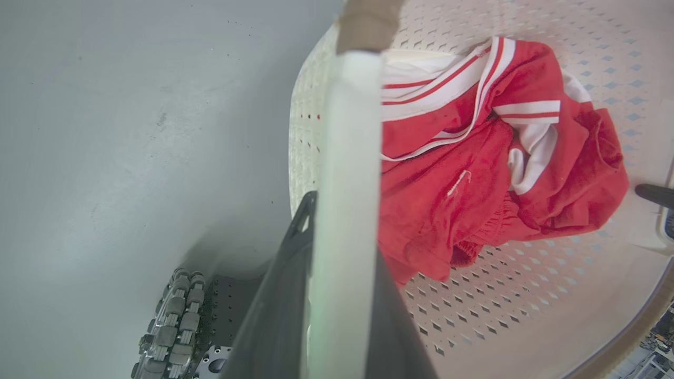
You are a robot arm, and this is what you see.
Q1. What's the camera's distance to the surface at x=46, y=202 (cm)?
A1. I'd say 30.8cm.

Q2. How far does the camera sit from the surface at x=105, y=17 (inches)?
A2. Approximately 11.2in.

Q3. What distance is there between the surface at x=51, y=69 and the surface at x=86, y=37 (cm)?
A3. Straight line: 6.5cm.

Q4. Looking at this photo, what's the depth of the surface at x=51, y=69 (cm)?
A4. The surface at x=51, y=69 sits about 29.3cm away.

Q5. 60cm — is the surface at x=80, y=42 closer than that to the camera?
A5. yes

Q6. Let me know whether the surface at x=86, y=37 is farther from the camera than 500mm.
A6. no

